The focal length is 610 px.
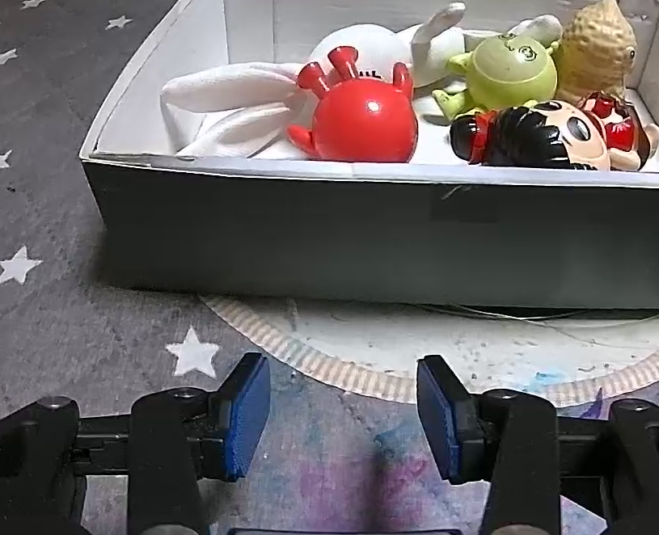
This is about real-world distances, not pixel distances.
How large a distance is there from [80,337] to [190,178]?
0.300 feet

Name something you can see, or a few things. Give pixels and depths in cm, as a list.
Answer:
- box (445, 238): 20.3 cm
- red toy (354, 128): 25.3 cm
- tablecloth (17, 157): 32.0 cm

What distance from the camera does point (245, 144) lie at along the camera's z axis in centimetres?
29.1

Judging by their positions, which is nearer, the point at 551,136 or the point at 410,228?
the point at 410,228

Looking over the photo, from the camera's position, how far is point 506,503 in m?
0.071

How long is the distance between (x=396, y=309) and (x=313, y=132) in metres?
0.088

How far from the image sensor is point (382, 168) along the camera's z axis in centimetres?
18.7

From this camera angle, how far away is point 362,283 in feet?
0.745

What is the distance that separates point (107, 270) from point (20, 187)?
9.5cm

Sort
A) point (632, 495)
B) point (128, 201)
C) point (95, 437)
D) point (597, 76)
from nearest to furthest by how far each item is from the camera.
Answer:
point (632, 495), point (95, 437), point (128, 201), point (597, 76)

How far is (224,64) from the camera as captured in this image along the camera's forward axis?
0.354m

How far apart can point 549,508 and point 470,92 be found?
265 mm

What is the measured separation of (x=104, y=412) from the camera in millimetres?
210

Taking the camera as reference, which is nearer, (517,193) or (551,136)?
(517,193)

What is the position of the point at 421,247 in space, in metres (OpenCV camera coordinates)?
(0.032, -0.007, 0.209)

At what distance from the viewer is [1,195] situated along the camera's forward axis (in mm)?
298

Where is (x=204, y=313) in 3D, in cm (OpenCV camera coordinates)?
(-5.1, 1.9, 24.1)

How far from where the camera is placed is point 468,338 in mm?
229
